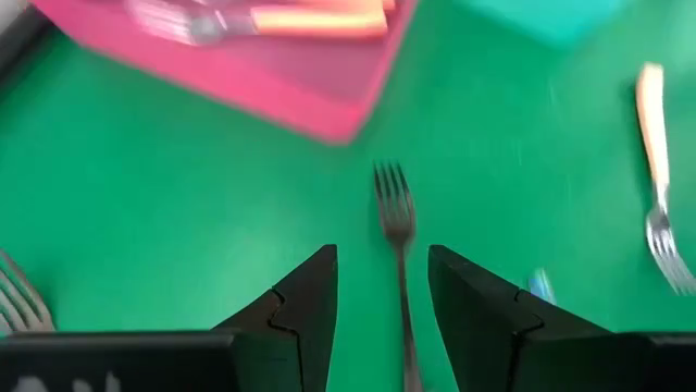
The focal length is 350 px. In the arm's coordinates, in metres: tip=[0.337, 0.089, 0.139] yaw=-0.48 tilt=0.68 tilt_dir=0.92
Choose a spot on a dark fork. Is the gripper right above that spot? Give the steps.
Dark fork: at (397, 222)
Going straight down, the gripper lands at: (339, 291)
Offset right in the image ≈ 0.041 m
Offset up in the image ≈ 0.049 m
Image right, in the arm's axes = (cos(yaw), sin(yaw)) = (cos(-0.48), sin(-0.48)) = (0.887, -0.462)
Image up, in the arm's axes = (-sin(yaw), cos(yaw)) = (0.462, 0.887)
Move = offset right × image right + offset up × image up = 0.041 × (0.887, -0.462) + 0.049 × (0.462, 0.887) = (0.059, 0.025) m
Target = tip + move = (0.337, 0.089) + (0.059, 0.025) = (0.396, 0.114) m
Distance to move = √(0.059² + 0.025²) = 0.064 m
Lined up (within 0.02 m)? 0.064 ≥ 0.02, so no
